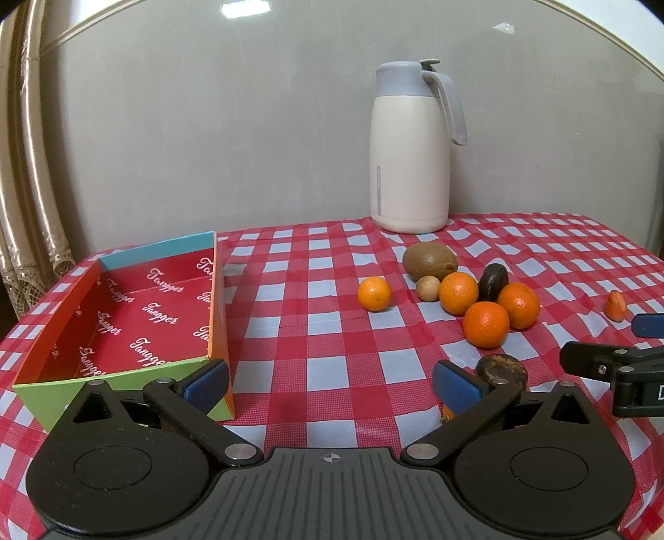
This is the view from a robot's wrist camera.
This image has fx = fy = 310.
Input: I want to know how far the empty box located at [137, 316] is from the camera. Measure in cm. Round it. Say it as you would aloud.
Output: Twenty-nine centimetres.
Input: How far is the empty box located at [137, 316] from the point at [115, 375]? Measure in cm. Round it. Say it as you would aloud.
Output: Eighteen centimetres.
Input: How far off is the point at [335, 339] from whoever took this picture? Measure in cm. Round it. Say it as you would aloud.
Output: Twenty-five centimetres.
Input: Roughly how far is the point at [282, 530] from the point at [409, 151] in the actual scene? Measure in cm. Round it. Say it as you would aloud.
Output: Forty-three centimetres.
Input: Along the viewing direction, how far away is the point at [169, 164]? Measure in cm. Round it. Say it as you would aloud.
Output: Forty-nine centimetres.
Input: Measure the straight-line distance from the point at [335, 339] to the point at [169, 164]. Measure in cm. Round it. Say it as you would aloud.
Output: Forty-seven centimetres.
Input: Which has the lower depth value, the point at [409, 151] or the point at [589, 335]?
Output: The point at [589, 335].
